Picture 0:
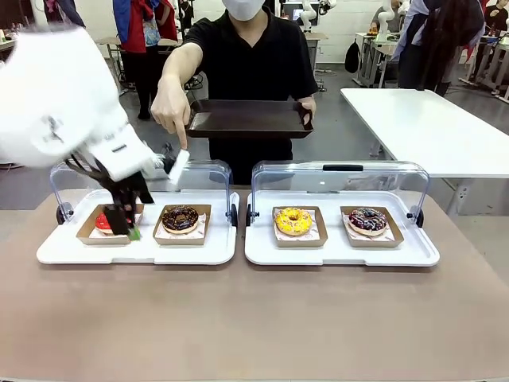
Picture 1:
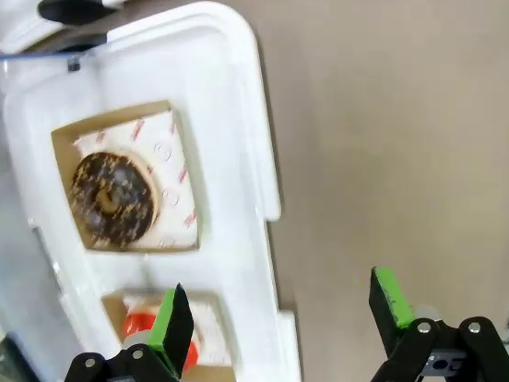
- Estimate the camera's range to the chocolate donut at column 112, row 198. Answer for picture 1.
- roughly 29.4cm
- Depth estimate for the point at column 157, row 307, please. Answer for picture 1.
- roughly 32.8cm
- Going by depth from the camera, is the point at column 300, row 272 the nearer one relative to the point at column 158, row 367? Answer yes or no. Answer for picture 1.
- no
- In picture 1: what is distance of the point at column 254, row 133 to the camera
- roughly 25.3cm
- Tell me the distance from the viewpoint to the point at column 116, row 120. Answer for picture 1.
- roughly 28.4cm
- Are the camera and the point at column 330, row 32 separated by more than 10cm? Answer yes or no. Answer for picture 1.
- yes
